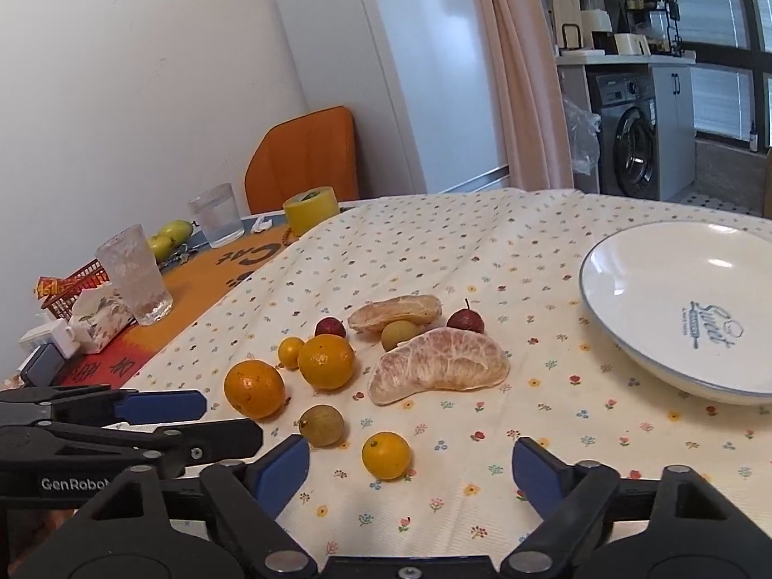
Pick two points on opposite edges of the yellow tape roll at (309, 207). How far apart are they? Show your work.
True size ≈ 8.0 cm
Edge pixels: (287, 221), (335, 195)
Size in pixels = √((335 - 287)² + (221 - 195)²) = 55 px
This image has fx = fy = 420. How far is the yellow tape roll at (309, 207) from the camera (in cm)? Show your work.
Depth = focal length · true size / size in pixels = 420 · 8.0 / 55 = 61.1 cm
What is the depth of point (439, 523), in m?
0.188
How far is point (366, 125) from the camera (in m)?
1.050
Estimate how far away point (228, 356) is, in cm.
35.8
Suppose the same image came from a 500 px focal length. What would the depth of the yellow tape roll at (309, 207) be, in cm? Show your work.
Depth = focal length · true size / size in pixels = 500 · 8.0 / 55 = 72.7 cm
